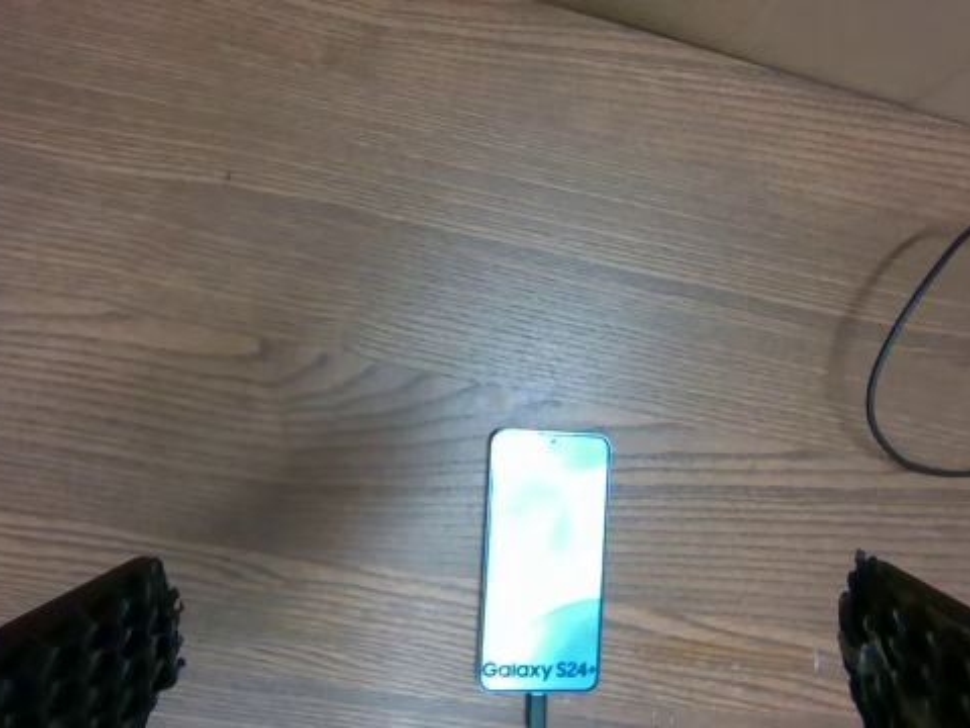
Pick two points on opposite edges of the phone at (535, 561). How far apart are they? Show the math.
Actual size ≈ 7.3 cm
Endpoints: (486, 559), (603, 565)
Apparent size = √((603 − 486)² + (565 − 559)²) = 117 px
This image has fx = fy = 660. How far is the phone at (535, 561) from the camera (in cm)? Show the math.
Distance = focal length × actual size / apparent size = 660 × 7.3 / 117 = 41.2 cm
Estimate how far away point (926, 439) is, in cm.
45.6
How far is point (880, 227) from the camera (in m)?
0.46
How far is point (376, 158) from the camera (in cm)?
40.5
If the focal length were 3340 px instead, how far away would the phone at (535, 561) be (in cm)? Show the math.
Distance = focal length × actual size / apparent size = 3340 × 7.3 / 117 = 208.4 cm
